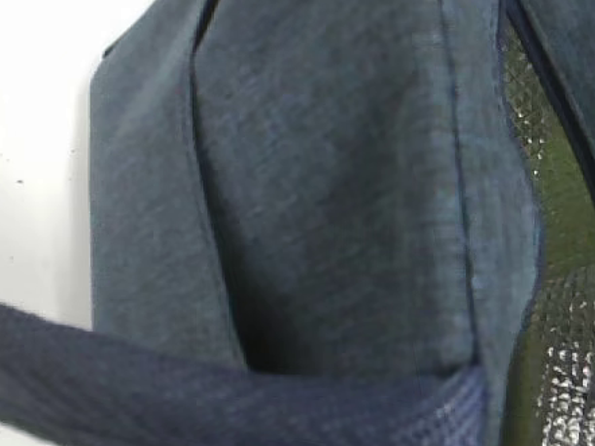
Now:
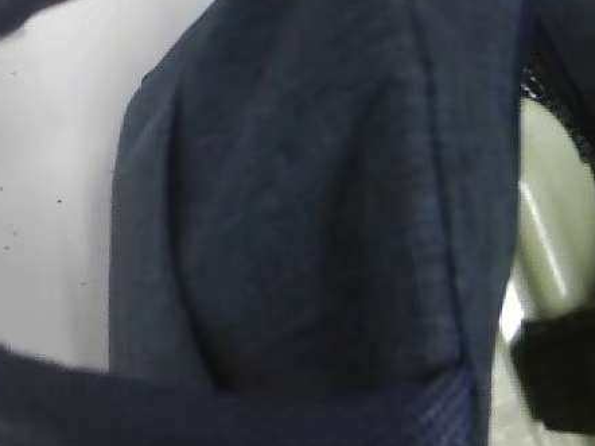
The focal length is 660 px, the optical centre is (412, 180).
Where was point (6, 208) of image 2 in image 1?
out of view
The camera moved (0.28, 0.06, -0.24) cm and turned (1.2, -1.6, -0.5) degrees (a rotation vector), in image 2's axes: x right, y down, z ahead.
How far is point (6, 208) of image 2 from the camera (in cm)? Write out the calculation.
Same point in image 1: out of view, so can't triangulate
Depth ≈ 28.2 cm
